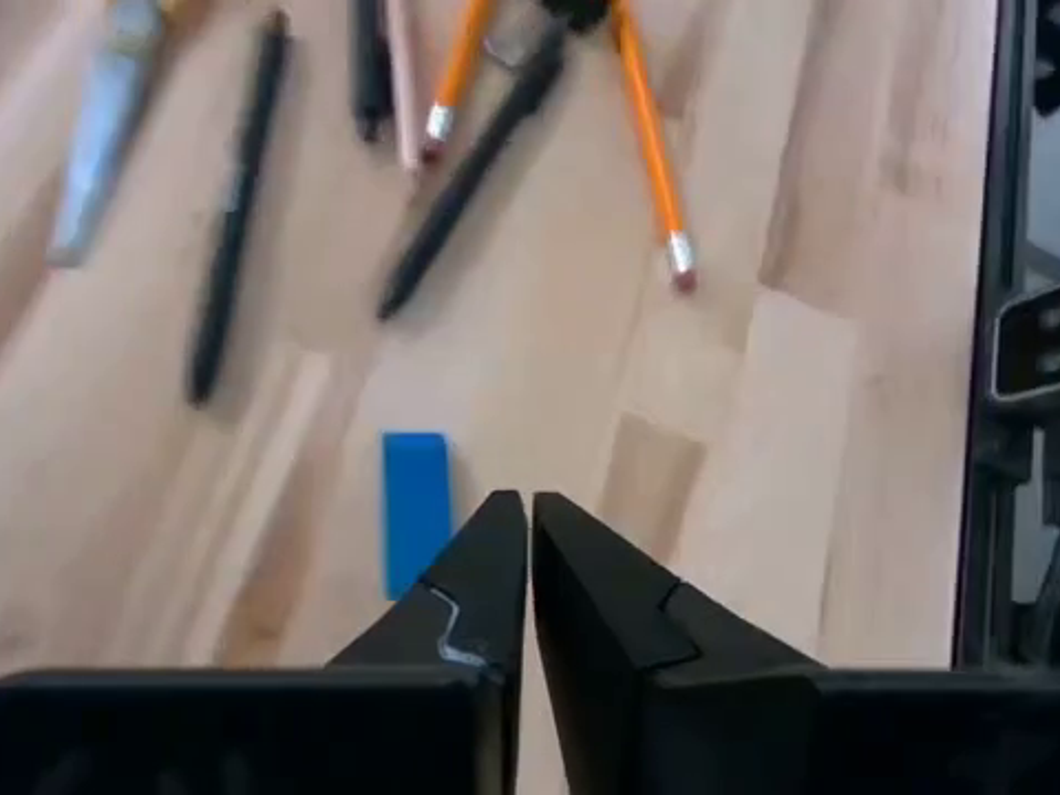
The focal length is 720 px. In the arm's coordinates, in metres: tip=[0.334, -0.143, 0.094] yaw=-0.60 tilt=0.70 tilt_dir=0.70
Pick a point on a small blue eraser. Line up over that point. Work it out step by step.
Small blue eraser: at (416, 509)
Where the gripper would land: (427, 585)
Offset right in the picture: about -0.004 m
Offset up in the picture: about 0.022 m
Picture right, in the arm's axes = (cos(yaw), sin(yaw)) = (cos(-0.60), sin(-0.60)) = (0.825, -0.565)
Picture up, in the arm's axes = (-sin(yaw), cos(yaw)) = (0.565, 0.825)
Move = offset right * picture right + offset up * picture up = -0.004 * (0.825, -0.565) + 0.022 * (0.565, 0.825) = (0.009, 0.020) m
New position = tip + move = (0.334, -0.143) + (0.009, 0.020) = (0.343, -0.123) m
Length of the move = sqrt(0.009^2 + 0.020^2) = 0.022 m
Lined up to begin with (within 0.02 m)? 0.022 >= 0.02, so no
